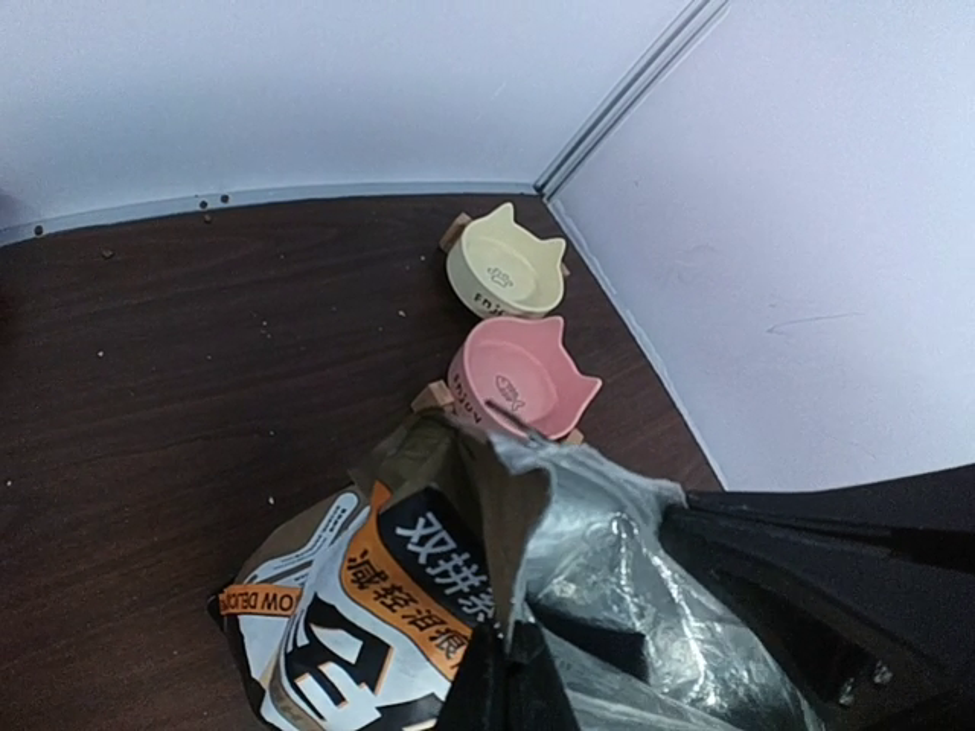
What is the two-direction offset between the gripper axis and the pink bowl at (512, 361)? 0.01 metres to the right, 0.10 metres down.
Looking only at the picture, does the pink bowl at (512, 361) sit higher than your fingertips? Yes.
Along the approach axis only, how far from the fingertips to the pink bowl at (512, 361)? Around 0.40 metres.
